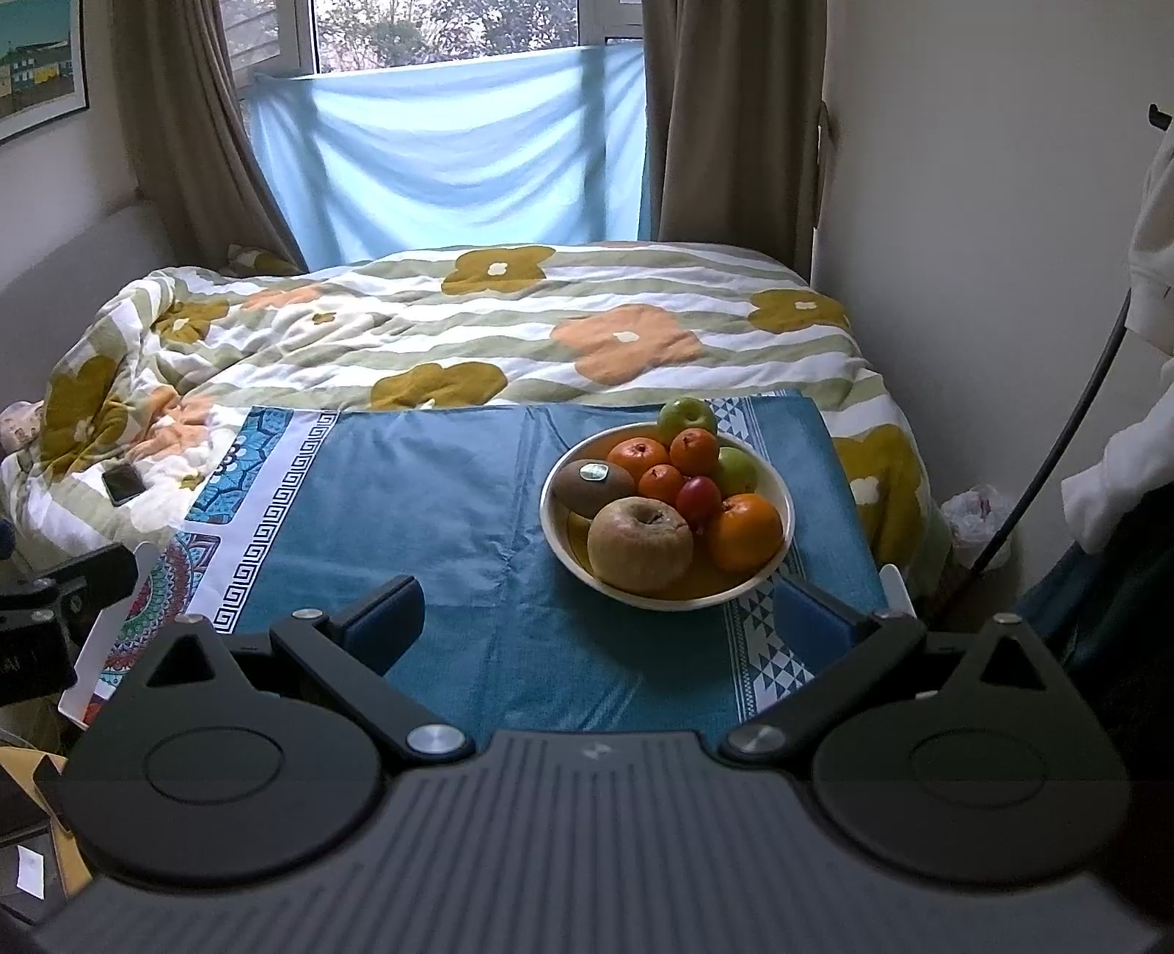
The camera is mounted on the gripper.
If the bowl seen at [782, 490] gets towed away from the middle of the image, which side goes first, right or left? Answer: right
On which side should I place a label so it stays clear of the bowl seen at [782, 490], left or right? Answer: left
